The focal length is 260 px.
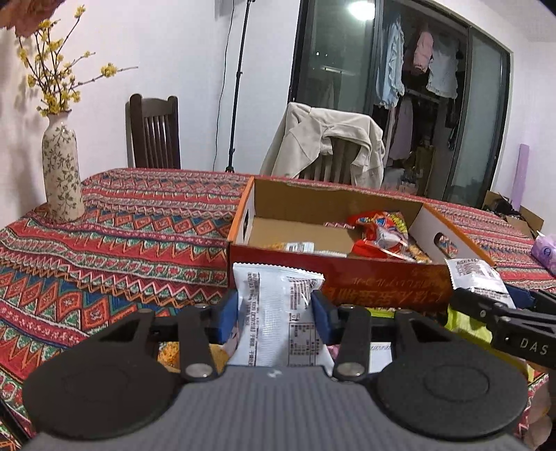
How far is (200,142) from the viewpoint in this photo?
57.70 inches

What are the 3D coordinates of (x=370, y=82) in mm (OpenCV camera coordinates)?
(762, -1204, 1750)

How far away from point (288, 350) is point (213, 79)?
1713 millimetres

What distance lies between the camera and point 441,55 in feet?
6.68

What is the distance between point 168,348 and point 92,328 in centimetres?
8.6

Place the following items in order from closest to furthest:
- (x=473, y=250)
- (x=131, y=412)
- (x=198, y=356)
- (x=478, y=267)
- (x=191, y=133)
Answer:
(x=131, y=412)
(x=198, y=356)
(x=478, y=267)
(x=473, y=250)
(x=191, y=133)

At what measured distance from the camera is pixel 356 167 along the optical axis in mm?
1202

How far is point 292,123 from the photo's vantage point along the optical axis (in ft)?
3.74

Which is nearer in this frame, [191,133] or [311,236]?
[311,236]

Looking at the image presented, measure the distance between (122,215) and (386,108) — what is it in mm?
2689

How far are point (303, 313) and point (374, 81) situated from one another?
2204mm

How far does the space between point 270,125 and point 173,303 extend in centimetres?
177.0

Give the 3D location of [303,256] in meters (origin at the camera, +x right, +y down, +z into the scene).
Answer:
(0.024, 0.023, 0.226)

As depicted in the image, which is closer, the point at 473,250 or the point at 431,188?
the point at 473,250

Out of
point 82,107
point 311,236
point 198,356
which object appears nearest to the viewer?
point 198,356

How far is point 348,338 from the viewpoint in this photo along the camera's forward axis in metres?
0.08

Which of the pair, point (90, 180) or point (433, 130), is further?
point (433, 130)

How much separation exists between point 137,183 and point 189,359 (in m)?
0.59

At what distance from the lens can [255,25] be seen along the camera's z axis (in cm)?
140.5

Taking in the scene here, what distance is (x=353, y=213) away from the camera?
447mm

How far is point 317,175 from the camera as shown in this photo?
126.3cm

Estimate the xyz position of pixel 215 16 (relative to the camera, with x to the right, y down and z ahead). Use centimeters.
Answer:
(-40.1, -143.8, 126.4)

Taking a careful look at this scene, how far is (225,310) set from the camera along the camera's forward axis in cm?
11.1
